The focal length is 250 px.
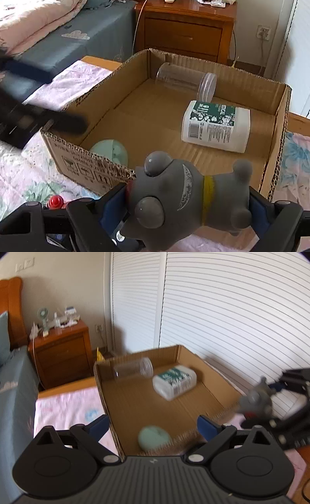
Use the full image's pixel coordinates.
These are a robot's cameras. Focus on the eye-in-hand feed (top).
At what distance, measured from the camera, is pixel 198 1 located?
1127 mm

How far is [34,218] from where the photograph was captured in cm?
7.5

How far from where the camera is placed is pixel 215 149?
12.32 inches

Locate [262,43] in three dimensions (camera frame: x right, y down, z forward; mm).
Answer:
(649, -516, 1374)

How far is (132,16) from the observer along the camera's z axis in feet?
3.71

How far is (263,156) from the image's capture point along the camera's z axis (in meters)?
0.30

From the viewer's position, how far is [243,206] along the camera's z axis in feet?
0.35

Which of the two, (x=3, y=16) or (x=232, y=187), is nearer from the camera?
(x=232, y=187)

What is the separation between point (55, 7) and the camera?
909 millimetres

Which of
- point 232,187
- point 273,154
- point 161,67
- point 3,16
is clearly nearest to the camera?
point 232,187

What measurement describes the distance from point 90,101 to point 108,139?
0.199ft

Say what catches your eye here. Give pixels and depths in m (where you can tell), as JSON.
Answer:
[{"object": "wooden nightstand", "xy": [187, 26], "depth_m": 1.075}, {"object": "green label", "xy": [215, 125], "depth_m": 0.290}, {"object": "open cardboard box", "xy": [277, 150], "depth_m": 0.251}, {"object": "clear plastic jar", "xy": [185, 81]}, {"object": "yellow collar", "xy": [208, 200], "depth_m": 0.109}]

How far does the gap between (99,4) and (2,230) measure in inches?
48.49

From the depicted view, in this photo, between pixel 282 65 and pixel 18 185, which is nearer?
pixel 18 185

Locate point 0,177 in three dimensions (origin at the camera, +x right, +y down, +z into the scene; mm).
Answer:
(-227, 71, 307)

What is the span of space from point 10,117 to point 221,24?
1.06 metres

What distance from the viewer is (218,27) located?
1.04m

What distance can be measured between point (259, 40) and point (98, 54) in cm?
98.9
